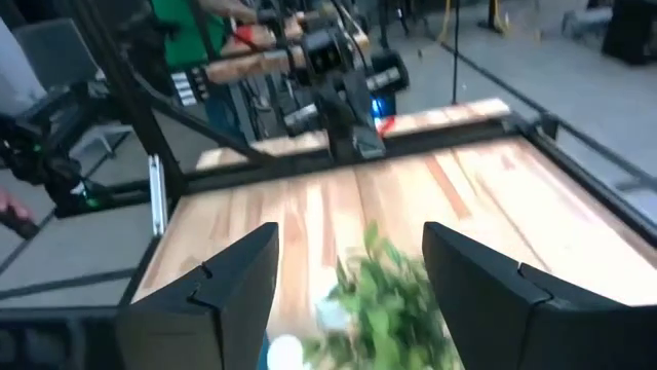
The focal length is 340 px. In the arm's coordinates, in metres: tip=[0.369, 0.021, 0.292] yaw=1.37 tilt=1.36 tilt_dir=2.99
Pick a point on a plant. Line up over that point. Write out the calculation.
Plant: at (395, 339)
Going straight down, the gripper lands: below the image
Error right in the image ≈ 0.007 m
Error up in the image ≈ 0.067 m
Image right, in the arm's axes = (cos(yaw), sin(yaw)) = (cos(1.37), sin(1.37)) = (0.199, 0.980)
Image up, in the arm's axes = (-sin(yaw), cos(yaw)) = (-0.980, 0.199)
Move = error right × image right + error up × image up = 0.007 × (0.199, 0.980) + 0.067 × (-0.980, 0.199) = (-0.064, 0.020) m
Goal = tip + move = (0.369, 0.021) + (-0.064, 0.020) = (0.305, 0.041) m
Length of the move = √((-0.064)² + 0.020²) = 0.067 m
Lined up already (within 0.02 m)? 0.067 ≥ 0.02, so no
